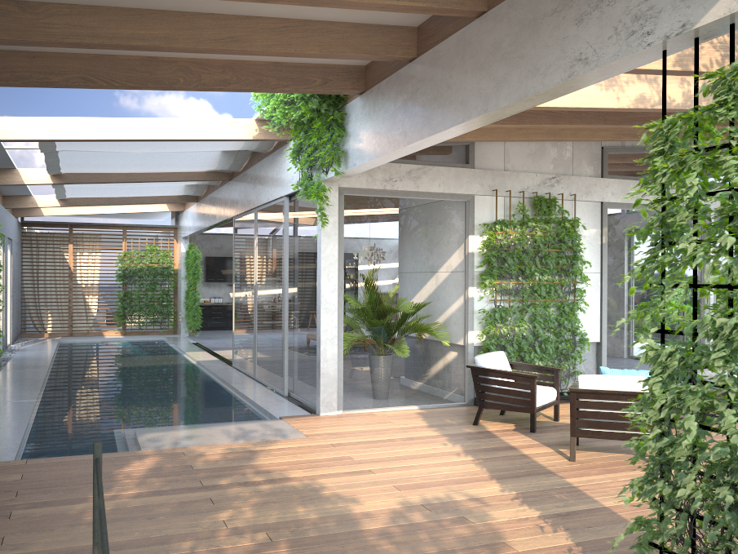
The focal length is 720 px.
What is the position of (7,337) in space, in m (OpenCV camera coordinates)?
(-8.40, 1.40, 16.81)

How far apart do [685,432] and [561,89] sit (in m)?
2.11

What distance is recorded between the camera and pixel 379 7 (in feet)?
15.6

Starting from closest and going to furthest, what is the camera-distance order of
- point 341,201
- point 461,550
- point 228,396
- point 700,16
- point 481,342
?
point 700,16 → point 461,550 → point 341,201 → point 481,342 → point 228,396

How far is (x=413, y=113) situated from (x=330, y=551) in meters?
3.52

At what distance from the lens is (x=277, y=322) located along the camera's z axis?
33.5ft

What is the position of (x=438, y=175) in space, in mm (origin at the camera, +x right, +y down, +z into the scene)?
(853, -1254, 8903)

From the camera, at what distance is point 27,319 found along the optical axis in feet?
70.8

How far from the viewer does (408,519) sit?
4.74 meters

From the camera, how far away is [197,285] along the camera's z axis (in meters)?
19.1

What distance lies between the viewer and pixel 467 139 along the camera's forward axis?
8489 millimetres

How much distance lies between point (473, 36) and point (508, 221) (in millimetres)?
4249

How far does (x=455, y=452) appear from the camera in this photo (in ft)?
21.6

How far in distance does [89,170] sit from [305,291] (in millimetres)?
4926

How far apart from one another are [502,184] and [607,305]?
2313mm

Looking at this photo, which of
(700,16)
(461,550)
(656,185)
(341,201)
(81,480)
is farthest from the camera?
(341,201)

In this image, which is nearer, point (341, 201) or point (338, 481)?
point (338, 481)

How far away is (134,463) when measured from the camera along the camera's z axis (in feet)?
20.1

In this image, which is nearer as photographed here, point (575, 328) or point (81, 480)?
point (81, 480)

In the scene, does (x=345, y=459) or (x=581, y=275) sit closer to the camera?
(x=345, y=459)

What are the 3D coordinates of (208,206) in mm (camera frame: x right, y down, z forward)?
(-3512, -1551, 15822)

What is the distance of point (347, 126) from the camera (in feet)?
24.7

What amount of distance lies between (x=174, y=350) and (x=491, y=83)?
43.9 ft
